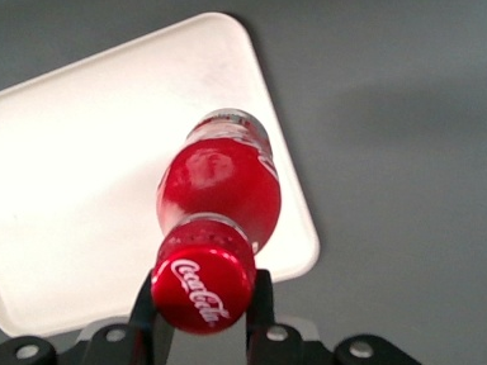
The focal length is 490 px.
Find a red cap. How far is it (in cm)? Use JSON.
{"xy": [203, 280], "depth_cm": 12.1}
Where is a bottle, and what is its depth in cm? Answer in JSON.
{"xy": [220, 189], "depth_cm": 16.7}
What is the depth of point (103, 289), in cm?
52.0
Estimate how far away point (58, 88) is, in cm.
48.6
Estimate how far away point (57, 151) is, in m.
0.499
